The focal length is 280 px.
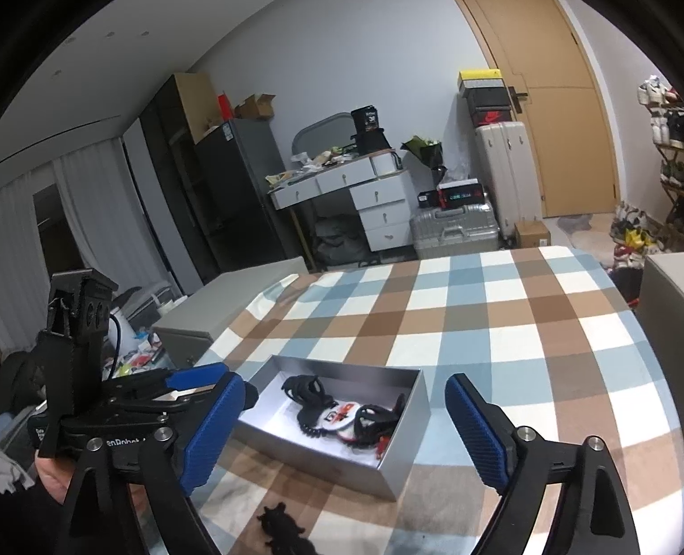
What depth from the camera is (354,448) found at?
0.22 meters

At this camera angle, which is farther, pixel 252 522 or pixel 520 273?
pixel 520 273

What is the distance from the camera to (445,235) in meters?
1.39

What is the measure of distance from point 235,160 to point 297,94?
79.0 cm

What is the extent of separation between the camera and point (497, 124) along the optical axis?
1.18 m

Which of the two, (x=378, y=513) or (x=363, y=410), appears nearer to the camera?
(x=378, y=513)

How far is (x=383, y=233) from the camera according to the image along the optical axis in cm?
180.4

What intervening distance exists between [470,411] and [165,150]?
3.14 metres

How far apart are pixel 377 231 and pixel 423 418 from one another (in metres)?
1.67

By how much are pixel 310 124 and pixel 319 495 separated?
7.853ft

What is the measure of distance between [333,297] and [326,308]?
40mm

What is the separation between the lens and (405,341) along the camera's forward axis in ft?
1.16

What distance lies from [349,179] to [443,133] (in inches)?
32.23

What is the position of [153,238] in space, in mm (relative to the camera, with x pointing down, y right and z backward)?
(-510, -2263, -2737)

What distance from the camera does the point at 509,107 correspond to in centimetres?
117.2

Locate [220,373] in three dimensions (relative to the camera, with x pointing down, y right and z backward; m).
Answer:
(0.084, -0.109, -0.220)

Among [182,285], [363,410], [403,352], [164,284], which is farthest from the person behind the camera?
[182,285]

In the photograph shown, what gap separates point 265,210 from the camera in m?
2.02

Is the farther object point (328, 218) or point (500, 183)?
point (328, 218)

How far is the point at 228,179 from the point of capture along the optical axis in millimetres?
2006

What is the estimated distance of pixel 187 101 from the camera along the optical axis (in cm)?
189.1

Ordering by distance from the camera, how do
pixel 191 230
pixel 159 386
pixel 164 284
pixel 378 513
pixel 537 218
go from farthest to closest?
1. pixel 191 230
2. pixel 164 284
3. pixel 537 218
4. pixel 159 386
5. pixel 378 513

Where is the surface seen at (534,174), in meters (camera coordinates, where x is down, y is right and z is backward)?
(-0.612, 1.078, -1.202)
